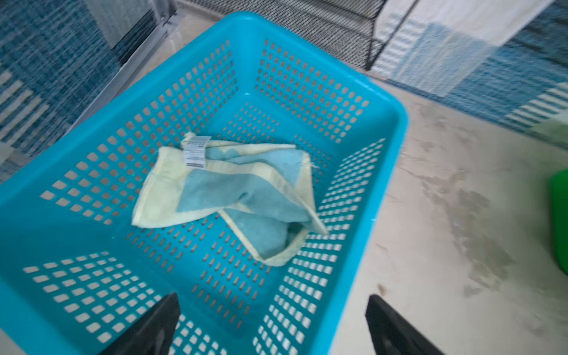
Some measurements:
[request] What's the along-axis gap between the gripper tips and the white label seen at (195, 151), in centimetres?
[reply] Estimated 17.1 cm.
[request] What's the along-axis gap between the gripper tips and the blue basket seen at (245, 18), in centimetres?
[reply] Estimated 26.0 cm.
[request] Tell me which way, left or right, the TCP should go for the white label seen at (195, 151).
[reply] My answer: left.
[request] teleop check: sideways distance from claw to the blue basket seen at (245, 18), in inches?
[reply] Approximately 1.2 in to the left.
